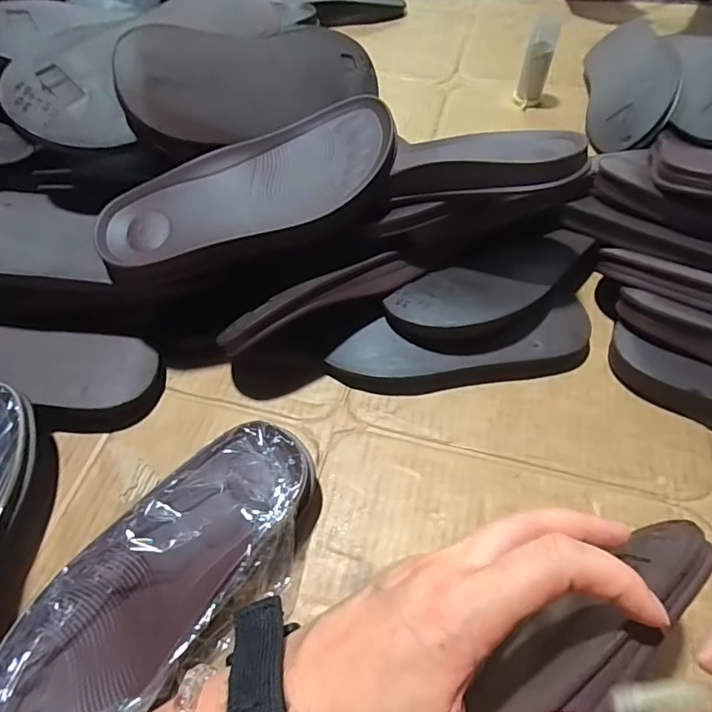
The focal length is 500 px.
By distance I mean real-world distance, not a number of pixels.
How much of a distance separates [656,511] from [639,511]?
0.010 metres

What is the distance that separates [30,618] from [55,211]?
0.827ft

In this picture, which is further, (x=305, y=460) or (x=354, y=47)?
(x=354, y=47)

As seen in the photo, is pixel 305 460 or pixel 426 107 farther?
pixel 426 107

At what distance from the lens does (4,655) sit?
0.242 metres

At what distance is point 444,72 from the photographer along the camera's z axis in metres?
0.613

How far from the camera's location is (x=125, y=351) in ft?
1.123

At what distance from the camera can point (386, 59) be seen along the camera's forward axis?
63.8cm

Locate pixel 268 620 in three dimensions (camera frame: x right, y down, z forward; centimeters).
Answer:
(-3.6, 11.0, 20.7)

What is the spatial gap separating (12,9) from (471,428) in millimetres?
432

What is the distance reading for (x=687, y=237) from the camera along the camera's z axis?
0.376 meters

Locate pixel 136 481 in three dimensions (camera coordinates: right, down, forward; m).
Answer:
(-0.139, 0.080, 0.315)

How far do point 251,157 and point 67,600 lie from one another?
28.3 cm

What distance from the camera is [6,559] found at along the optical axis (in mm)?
267

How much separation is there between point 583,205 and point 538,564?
0.315 meters

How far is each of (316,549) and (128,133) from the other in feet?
0.929

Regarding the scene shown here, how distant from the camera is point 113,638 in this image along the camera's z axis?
25.4 cm

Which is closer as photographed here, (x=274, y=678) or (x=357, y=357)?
(x=274, y=678)

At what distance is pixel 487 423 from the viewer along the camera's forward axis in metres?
0.330

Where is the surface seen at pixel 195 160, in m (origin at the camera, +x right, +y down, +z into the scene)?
(-0.106, -0.129, 0.329)

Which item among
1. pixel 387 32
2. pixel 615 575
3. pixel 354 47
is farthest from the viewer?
pixel 387 32

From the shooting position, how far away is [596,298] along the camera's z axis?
0.395 m

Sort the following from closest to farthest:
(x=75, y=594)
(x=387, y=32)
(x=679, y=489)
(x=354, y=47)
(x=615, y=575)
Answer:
(x=615, y=575) → (x=75, y=594) → (x=679, y=489) → (x=354, y=47) → (x=387, y=32)
